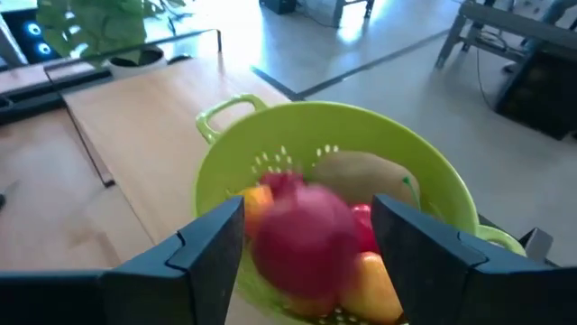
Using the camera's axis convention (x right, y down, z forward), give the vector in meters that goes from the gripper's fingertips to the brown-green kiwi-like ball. (0.036, -0.012, 0.070)
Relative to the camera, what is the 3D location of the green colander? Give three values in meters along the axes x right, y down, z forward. (0.094, 0.021, 0.186)
